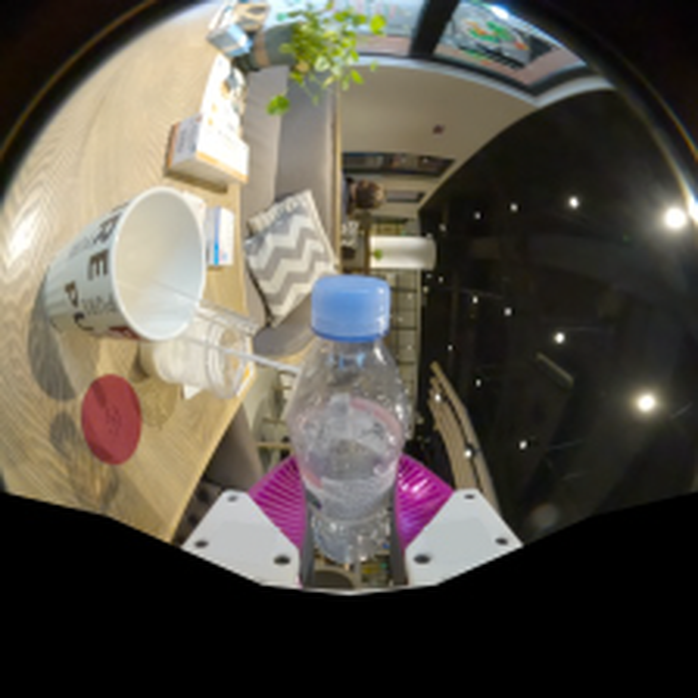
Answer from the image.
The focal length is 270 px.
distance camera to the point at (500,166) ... 7.9 feet
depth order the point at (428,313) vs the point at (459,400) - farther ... The point at (428,313)
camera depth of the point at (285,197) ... 3.9 feet
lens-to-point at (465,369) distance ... 15.3 feet
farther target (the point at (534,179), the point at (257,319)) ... The point at (534,179)
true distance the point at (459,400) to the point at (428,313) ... 6.8 feet
